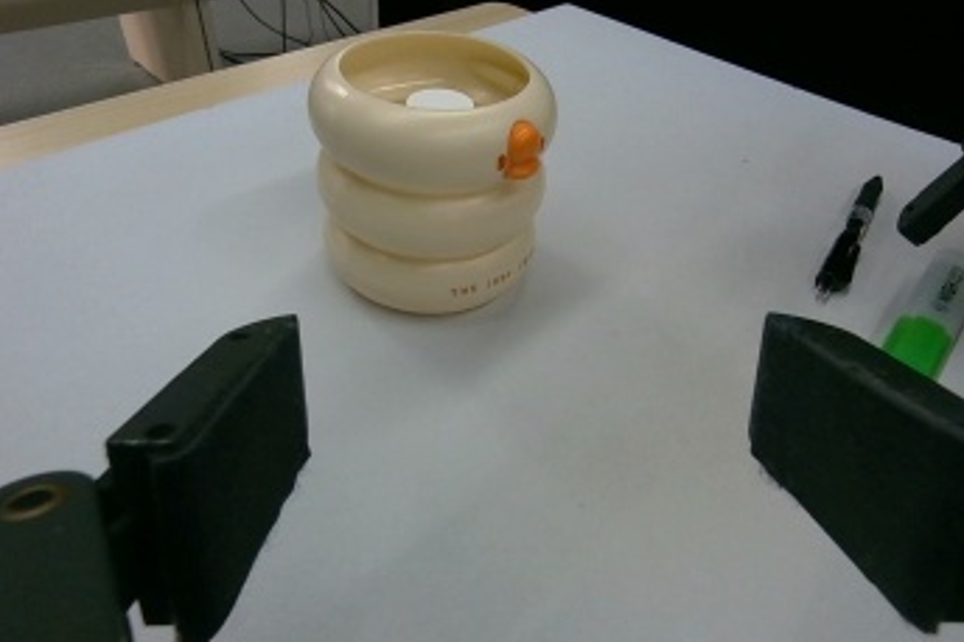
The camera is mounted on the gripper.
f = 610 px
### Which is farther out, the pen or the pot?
the pen

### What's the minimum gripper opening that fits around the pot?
~9.2 cm

